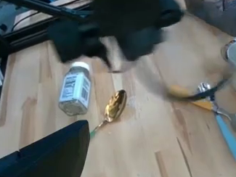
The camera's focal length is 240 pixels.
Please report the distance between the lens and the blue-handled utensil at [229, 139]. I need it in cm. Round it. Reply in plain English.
Around 35 cm.
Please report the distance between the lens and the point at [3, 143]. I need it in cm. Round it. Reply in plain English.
Around 52 cm.
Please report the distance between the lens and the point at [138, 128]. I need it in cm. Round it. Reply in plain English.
Around 43 cm.
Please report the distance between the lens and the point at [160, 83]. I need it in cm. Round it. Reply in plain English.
Around 47 cm.
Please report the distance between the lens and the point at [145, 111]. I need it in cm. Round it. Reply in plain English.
Around 44 cm.
